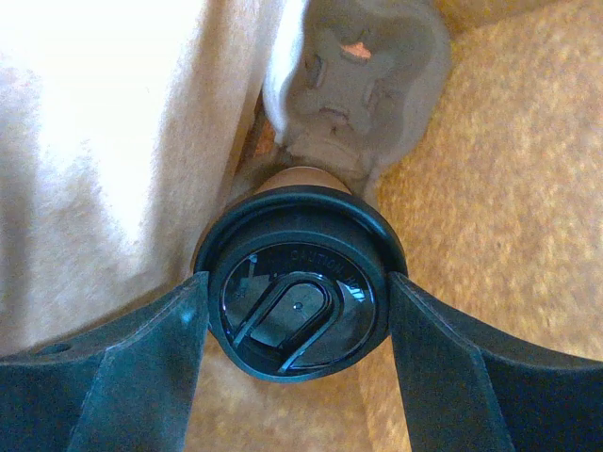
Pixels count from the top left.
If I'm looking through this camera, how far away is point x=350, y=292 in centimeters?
11.6
